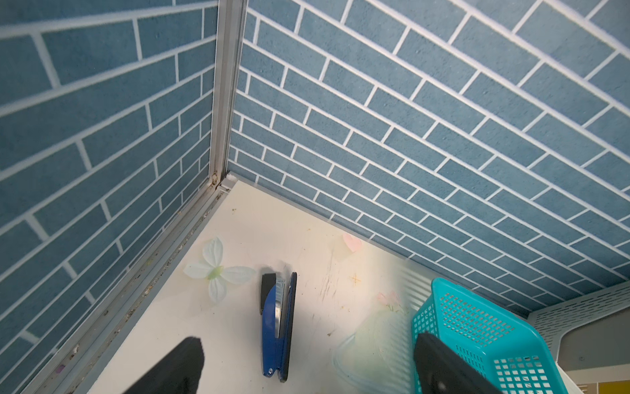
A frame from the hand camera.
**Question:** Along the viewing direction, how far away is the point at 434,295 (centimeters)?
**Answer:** 40.4 centimeters.

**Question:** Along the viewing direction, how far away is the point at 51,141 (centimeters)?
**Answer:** 19.0 centimeters.

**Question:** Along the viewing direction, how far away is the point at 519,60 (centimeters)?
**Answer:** 34.1 centimeters.

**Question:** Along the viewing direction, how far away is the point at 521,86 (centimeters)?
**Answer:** 35.8 centimeters.

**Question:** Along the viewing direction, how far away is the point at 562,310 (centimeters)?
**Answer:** 55.6 centimeters.

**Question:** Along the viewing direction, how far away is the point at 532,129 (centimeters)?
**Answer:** 38.6 centimeters.

